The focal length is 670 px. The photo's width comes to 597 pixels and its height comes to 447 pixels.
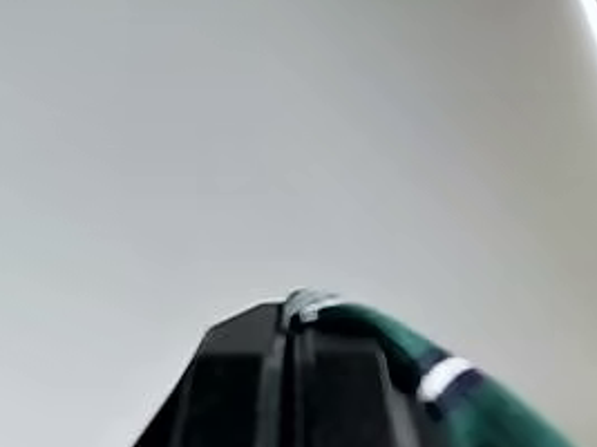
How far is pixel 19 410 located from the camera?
538mm

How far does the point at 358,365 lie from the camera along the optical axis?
0.076 m

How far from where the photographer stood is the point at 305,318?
86 millimetres

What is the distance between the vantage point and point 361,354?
78 mm

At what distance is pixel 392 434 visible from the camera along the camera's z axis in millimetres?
67

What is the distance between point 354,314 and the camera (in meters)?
0.086

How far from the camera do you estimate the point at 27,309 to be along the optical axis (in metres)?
0.568

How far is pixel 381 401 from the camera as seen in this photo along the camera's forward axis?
0.071m

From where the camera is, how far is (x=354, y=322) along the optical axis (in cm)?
8.4
